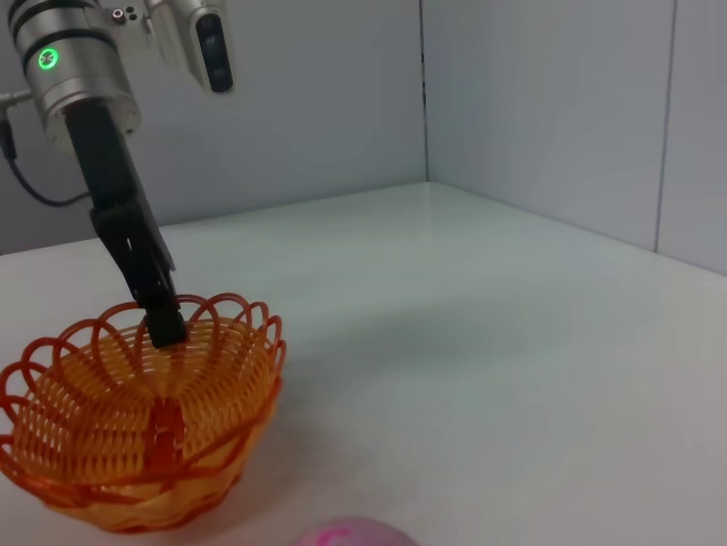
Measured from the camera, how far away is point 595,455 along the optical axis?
13.24 inches

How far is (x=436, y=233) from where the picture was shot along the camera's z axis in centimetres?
69.8

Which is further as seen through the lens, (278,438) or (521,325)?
(521,325)

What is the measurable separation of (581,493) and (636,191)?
359mm

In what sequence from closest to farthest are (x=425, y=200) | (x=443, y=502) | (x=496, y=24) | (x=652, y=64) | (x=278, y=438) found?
1. (x=443, y=502)
2. (x=278, y=438)
3. (x=652, y=64)
4. (x=496, y=24)
5. (x=425, y=200)

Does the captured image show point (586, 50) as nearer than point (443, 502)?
No

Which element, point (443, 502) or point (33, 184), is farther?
point (33, 184)

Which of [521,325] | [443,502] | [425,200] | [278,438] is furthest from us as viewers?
[425,200]

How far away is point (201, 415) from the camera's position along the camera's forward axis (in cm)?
35.4

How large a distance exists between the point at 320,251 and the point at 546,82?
0.897 feet

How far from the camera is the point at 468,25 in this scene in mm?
767

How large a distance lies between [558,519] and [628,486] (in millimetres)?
41

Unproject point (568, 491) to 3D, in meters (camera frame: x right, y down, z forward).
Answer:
(0.089, 0.098, 0.313)

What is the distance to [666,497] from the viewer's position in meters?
0.305

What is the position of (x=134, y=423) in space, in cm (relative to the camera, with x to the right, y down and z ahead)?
(-11.8, 7.4, 34.5)

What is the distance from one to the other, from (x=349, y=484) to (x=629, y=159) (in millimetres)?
408

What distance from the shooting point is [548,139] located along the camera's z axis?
68.7 centimetres

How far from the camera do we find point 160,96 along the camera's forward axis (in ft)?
2.523

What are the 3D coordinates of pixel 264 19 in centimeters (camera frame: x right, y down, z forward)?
(-12.1, -28.9, 78.4)

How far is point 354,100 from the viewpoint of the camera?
2.799 feet

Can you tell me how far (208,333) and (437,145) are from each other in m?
0.564

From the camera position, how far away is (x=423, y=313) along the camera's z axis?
0.510 meters

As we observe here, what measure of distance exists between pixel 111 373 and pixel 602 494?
0.248m
